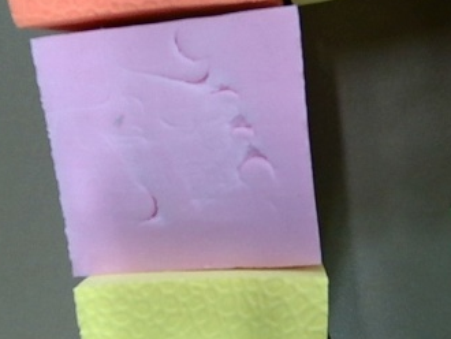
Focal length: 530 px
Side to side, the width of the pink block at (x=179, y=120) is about 6.1 centimeters.
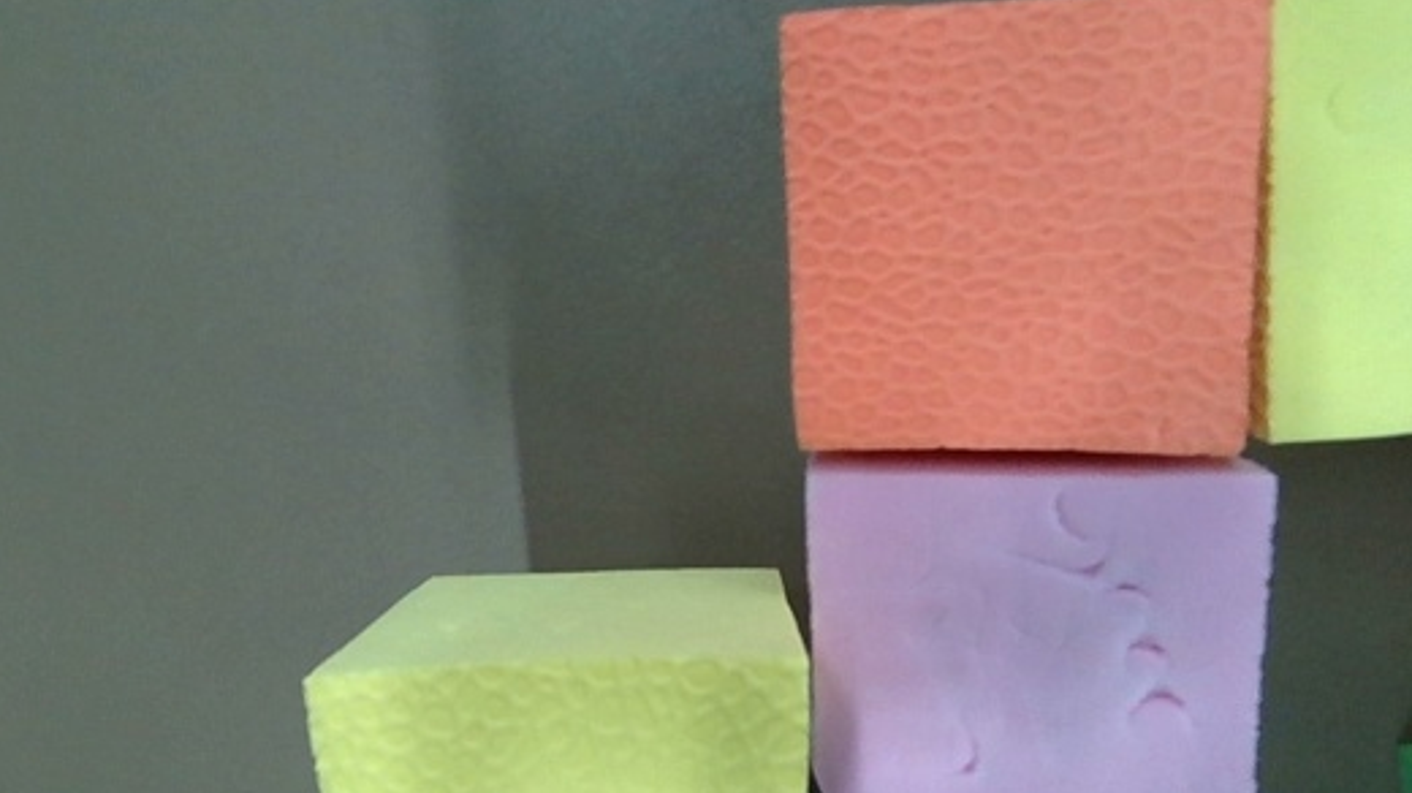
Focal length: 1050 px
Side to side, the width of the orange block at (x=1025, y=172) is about 5.9 centimeters.
